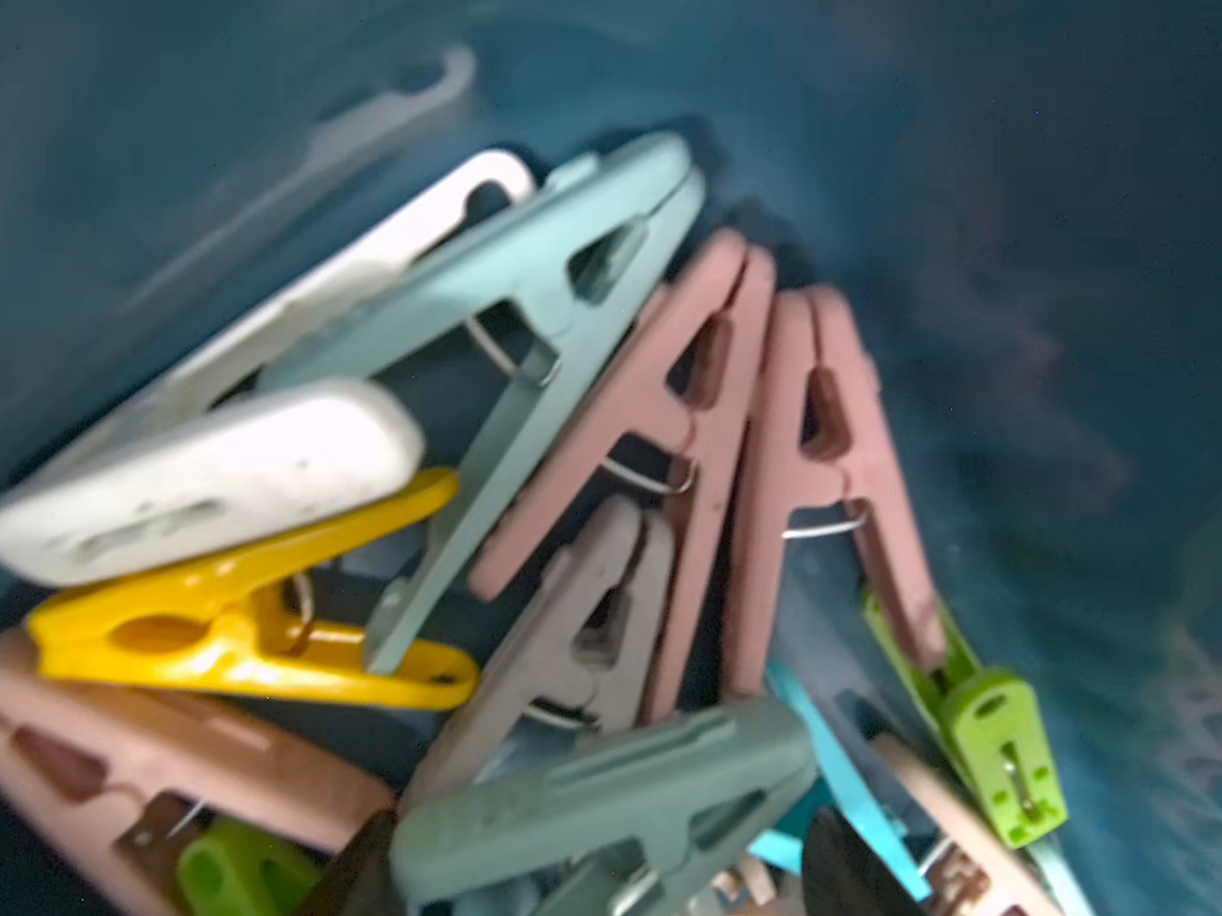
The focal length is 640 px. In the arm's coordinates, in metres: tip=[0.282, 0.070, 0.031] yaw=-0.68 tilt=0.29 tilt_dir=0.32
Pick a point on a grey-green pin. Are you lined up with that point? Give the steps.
Grey-green pin: at (664, 776)
Spot straight below the gripper: (602, 844)
Gap right in the picture ≈ 0.007 m
Gap up in the picture ≈ 0.016 m
Picture right, in the arm's axes = (cos(yaw), sin(yaw)) = (cos(-0.68), sin(-0.68)) = (0.778, -0.629)
Picture up, in the arm's axes = (-sin(yaw), cos(yaw)) = (0.629, 0.778)
Move = gap right × picture right + gap up × picture up = 0.007 × (0.778, -0.629) + 0.016 × (0.629, 0.778) = (0.016, 0.008) m
Target = tip + move = (0.282, 0.070) + (0.016, 0.008) = (0.298, 0.078) m
Distance to move = √(0.016² + 0.008²) = 0.018 m
Lined up (within 0.02 m)? 0.018 < 0.02, so yes
